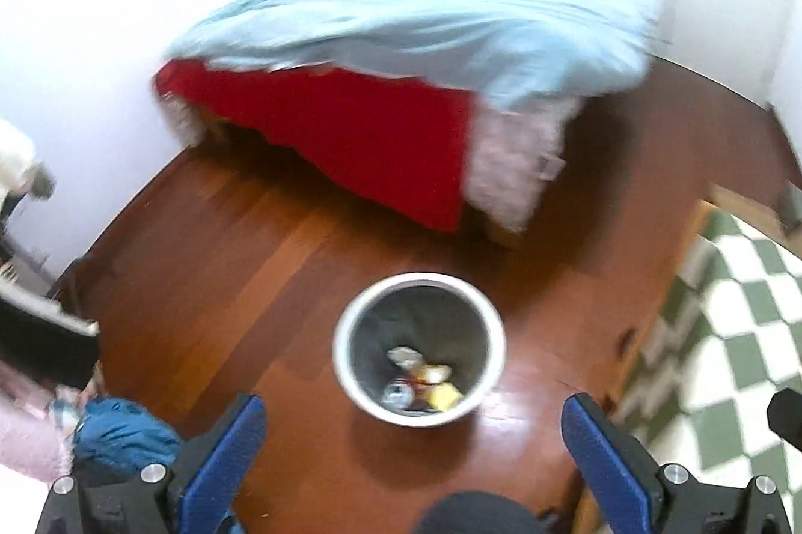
Someone wants to drag the white-rimmed wastebasket to the blue garment at x=121, y=435. Do they drag it right or left in the picture?
=> left
Does the white-rimmed wastebasket stay within the width that fits between gripper fingers opened to 10 cm?
=> no
Toward the blue garment at x=121, y=435, does the white-rimmed wastebasket need to move up or down in the image?
=> down
